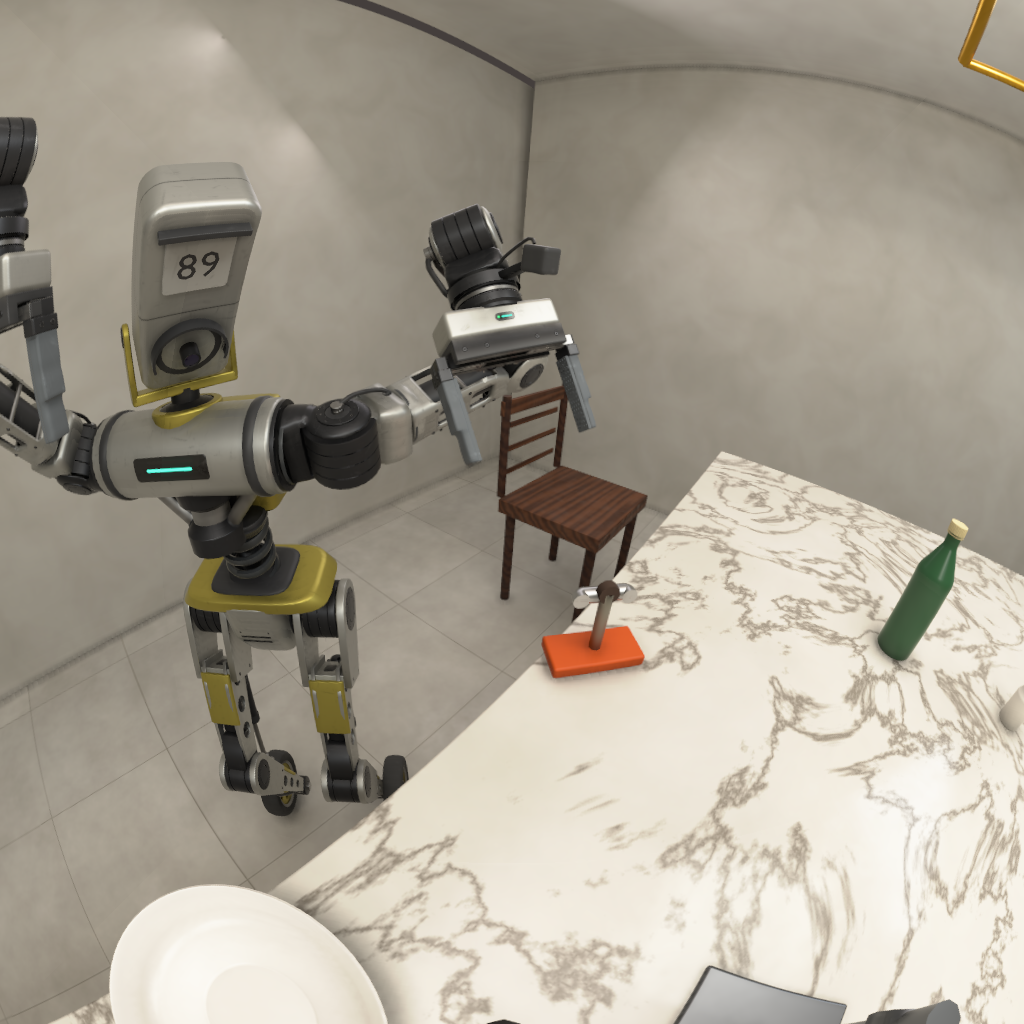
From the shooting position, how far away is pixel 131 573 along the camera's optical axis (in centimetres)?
149.9

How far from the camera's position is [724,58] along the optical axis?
1.367m

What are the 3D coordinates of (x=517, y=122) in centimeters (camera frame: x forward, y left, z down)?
(230.2, -3.9, -273.2)

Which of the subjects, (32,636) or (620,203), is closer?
(32,636)

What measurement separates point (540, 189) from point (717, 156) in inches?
48.30

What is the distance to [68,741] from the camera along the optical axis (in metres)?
0.948

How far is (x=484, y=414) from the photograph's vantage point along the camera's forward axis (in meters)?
3.272

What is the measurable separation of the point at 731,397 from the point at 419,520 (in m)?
2.000

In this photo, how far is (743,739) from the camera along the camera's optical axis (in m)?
0.420

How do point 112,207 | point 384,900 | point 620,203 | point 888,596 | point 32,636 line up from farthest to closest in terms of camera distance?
point 620,203, point 32,636, point 112,207, point 888,596, point 384,900

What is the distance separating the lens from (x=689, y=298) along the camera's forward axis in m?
2.283

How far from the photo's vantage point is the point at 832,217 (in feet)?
5.185

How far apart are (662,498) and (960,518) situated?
2.003 m

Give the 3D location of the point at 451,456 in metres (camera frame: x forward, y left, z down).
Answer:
(3.135, 0.429, -0.393)

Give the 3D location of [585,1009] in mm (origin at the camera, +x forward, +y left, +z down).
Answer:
(182, -56, 376)

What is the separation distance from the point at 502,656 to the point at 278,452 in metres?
1.446

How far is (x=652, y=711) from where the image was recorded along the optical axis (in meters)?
0.462

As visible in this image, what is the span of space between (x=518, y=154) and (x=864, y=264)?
2.353 m

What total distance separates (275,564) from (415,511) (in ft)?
6.635

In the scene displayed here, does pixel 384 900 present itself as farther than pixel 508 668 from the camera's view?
No

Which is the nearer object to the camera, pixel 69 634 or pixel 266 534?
pixel 266 534

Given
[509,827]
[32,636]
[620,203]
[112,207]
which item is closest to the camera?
[509,827]

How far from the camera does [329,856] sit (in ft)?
0.942
